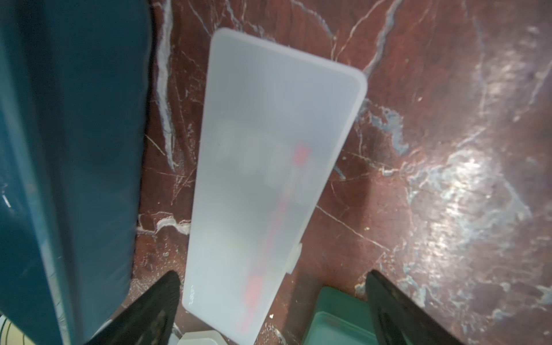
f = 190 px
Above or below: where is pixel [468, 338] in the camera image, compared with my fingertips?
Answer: below
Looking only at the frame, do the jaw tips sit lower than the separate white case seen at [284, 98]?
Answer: yes
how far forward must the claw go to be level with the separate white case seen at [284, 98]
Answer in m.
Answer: 0.048
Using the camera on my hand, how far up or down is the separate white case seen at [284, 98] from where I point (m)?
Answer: up 0.073
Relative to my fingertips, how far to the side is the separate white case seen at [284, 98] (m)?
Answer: right 0.006
